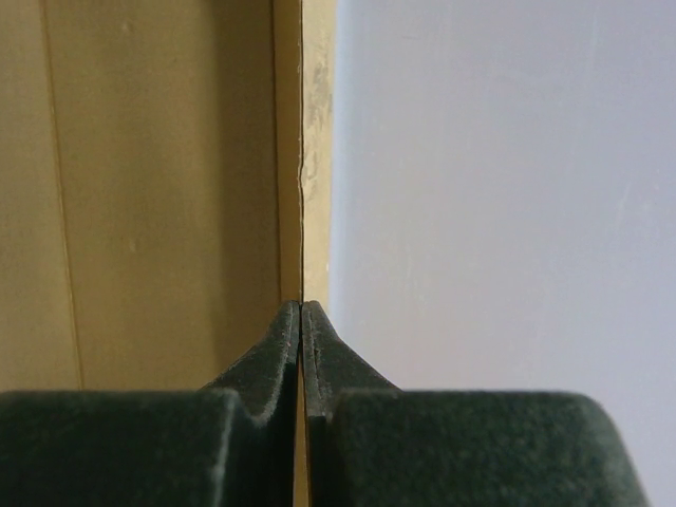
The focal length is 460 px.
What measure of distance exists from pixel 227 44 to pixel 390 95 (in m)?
0.355

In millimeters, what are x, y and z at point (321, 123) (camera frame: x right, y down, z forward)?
(-18, -133, 470)

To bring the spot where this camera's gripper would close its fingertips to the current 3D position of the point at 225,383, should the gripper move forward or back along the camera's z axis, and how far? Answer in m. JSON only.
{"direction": "back", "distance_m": 0.069}

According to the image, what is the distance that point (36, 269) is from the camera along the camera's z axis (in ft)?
0.596

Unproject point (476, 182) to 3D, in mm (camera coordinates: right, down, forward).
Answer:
(144, -75, 494)

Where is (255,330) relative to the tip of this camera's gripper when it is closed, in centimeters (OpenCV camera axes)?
(-2.2, 1.4, 4.0)

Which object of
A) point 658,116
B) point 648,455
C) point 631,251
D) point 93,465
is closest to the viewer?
point 93,465

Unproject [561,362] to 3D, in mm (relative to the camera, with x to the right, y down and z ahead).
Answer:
(239, 118, 508)

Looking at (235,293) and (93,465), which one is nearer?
(93,465)

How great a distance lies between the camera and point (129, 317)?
0.187 m

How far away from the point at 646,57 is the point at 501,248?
0.208m

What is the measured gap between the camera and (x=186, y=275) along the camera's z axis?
185mm

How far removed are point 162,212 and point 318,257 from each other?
1.102 ft

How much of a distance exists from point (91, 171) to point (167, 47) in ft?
0.190

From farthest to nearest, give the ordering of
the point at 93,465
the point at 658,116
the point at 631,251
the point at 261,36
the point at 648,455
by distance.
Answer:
the point at 648,455
the point at 631,251
the point at 658,116
the point at 261,36
the point at 93,465

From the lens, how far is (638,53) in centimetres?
41.7

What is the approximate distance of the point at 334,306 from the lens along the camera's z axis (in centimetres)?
59.8

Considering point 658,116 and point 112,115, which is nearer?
point 112,115

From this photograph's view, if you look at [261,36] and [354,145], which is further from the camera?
[354,145]

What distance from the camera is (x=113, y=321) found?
187 millimetres

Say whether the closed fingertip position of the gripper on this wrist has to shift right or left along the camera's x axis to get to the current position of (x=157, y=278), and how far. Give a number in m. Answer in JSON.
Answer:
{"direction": "left", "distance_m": 0.062}

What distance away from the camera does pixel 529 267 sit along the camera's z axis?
0.495 m

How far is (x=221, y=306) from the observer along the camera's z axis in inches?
7.32

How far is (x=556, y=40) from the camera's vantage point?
0.437 metres

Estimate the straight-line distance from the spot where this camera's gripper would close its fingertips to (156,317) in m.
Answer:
0.074

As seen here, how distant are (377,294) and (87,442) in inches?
21.44

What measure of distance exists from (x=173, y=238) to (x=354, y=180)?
0.378 meters
